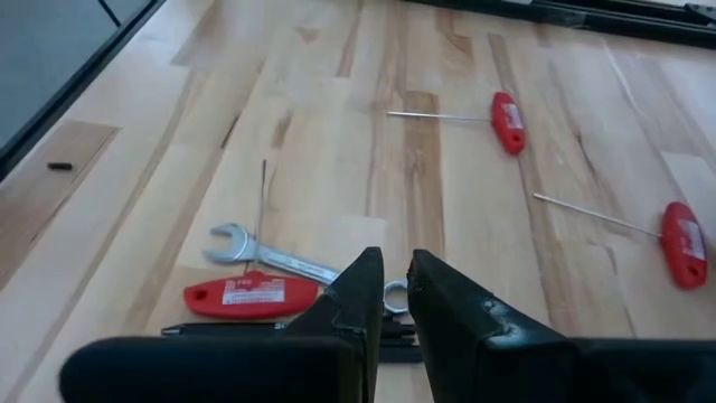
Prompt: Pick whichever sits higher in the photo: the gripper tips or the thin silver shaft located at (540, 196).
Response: The thin silver shaft located at (540, 196)

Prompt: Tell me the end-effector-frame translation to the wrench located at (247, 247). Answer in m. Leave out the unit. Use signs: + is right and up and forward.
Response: -0.087, -0.058, 0.120

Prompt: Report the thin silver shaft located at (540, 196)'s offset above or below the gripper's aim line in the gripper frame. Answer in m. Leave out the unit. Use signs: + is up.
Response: -0.044

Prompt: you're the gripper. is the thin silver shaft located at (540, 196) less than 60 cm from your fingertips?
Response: Yes

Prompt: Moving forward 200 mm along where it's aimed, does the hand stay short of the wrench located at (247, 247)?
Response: No

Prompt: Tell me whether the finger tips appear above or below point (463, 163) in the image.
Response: Below

